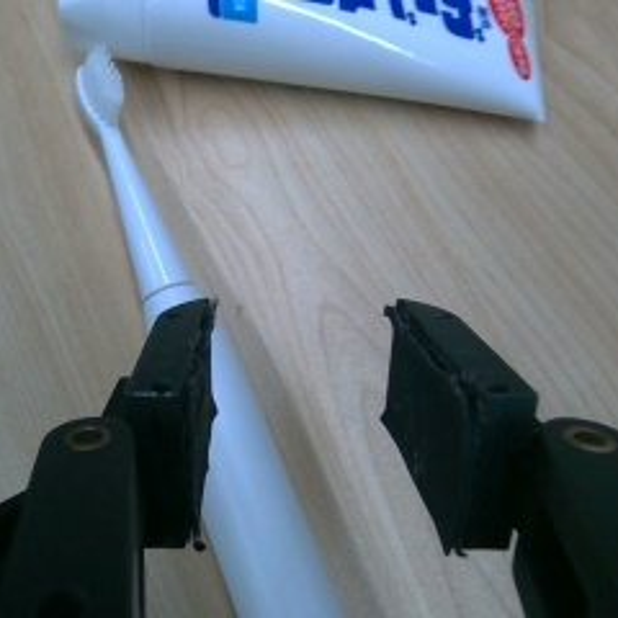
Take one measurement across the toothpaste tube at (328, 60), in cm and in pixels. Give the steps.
Actual size ~ 12.9 cm
Edge pixels: (130, 60), (536, 60)
Size in pixels = 536 - 130 = 406 px
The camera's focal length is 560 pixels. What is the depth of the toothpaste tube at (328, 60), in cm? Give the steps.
Depth = focal length * actual size / size in pixels = 560 * 12.9 / 406 = 17.8 cm
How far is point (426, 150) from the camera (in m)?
0.184
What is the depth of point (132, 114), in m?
0.188
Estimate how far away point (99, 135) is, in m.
0.185
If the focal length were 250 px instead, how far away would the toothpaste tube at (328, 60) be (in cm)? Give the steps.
Depth = focal length * actual size / size in pixels = 250 * 12.9 / 406 = 7.9 cm
